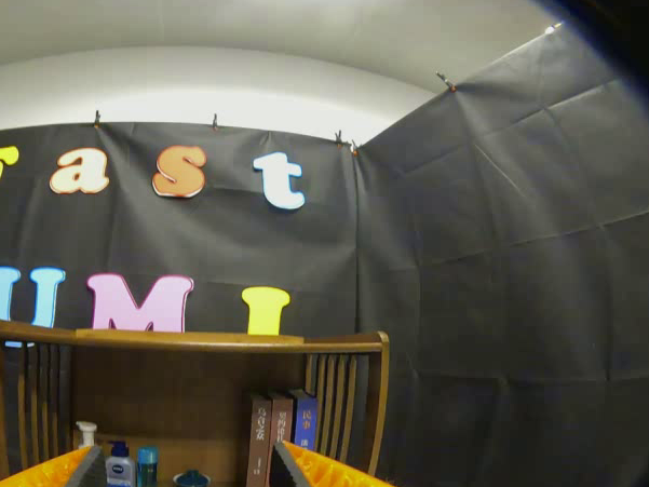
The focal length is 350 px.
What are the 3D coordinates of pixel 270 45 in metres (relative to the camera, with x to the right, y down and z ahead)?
(-0.175, -1.433, 1.896)

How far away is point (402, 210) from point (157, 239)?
2.938 feet

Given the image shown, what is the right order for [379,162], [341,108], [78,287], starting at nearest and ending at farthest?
1. [78,287]
2. [379,162]
3. [341,108]

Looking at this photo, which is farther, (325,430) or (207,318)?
(207,318)

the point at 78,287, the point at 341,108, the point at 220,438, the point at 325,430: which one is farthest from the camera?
the point at 341,108

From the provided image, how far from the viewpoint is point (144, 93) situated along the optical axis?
1.397 meters

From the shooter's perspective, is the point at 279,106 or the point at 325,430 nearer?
the point at 325,430

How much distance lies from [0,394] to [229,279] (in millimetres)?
871

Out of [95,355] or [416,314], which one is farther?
[416,314]

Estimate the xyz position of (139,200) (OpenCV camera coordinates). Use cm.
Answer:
(-62.8, -19.5, 111.7)

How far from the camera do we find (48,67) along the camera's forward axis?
1.309 m

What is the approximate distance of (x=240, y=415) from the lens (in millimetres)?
671

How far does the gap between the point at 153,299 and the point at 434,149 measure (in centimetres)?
116.8

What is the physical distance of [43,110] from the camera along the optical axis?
1.162m

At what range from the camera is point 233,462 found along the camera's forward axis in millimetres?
622

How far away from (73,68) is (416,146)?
68.23 inches

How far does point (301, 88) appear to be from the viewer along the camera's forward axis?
178.3 cm

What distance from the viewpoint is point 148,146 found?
123.2 centimetres

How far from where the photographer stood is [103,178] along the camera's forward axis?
109.8 cm

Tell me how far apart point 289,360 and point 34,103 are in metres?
1.726

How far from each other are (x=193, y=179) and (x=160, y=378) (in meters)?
0.866

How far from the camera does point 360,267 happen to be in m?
1.386

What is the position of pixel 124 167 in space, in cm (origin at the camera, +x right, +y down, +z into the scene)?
(-70.5, -35.5, 114.5)
